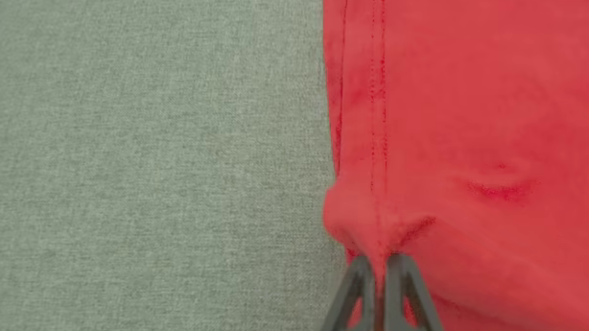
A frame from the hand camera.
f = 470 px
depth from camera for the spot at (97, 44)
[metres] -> 0.243 m.
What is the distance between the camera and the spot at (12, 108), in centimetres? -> 23.5 cm.
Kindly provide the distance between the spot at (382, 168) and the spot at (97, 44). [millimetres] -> 153 mm.
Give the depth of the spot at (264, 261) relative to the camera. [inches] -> 6.8 in.
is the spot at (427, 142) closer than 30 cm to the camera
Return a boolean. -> True
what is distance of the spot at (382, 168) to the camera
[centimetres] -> 17.1 cm.
